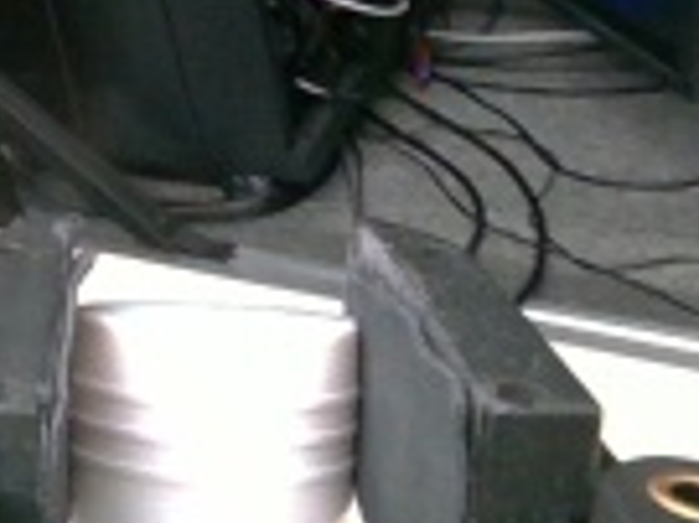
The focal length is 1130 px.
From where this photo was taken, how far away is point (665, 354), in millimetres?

About 1230 mm

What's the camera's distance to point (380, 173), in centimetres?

About 151.3 cm

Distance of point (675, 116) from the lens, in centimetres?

About 152.4 cm

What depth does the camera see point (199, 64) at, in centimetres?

About 133.8 cm

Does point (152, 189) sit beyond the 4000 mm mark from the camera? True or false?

False

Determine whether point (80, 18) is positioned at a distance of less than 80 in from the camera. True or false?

True

